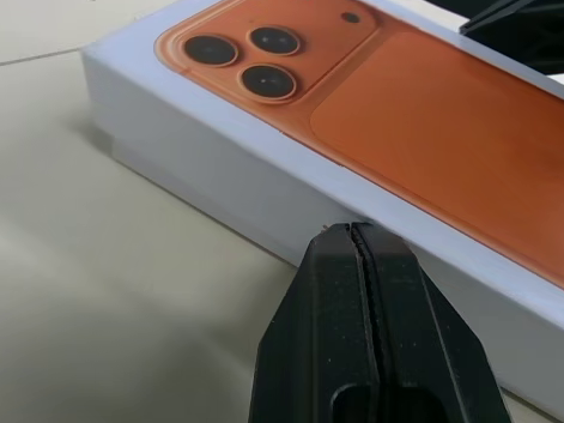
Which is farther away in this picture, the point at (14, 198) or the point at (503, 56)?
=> the point at (503, 56)
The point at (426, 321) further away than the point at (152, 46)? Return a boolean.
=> false
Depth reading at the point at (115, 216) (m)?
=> approx. 0.119 m
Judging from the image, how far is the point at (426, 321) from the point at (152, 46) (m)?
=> approx. 0.094 m
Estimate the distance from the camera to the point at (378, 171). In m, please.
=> approx. 0.102 m
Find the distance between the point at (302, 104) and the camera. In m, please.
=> approx. 0.113 m
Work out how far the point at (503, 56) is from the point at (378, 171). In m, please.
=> approx. 0.075 m
